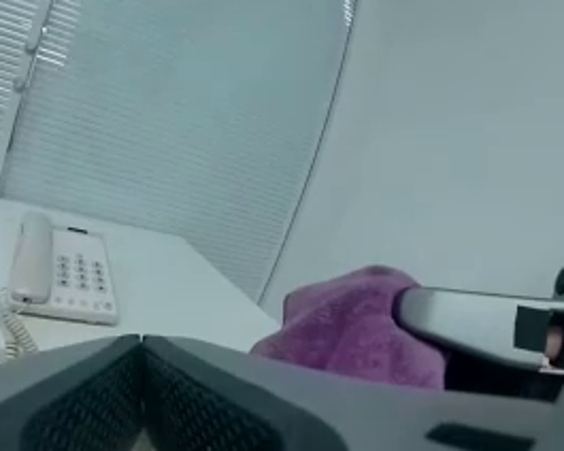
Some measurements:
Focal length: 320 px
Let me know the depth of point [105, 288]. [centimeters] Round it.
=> 44 cm
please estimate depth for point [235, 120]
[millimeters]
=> 1043 mm
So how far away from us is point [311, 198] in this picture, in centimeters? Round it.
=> 133 cm
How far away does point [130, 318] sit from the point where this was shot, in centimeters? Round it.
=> 46 cm
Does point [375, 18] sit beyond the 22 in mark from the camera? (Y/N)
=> Y
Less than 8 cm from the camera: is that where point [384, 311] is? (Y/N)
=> N
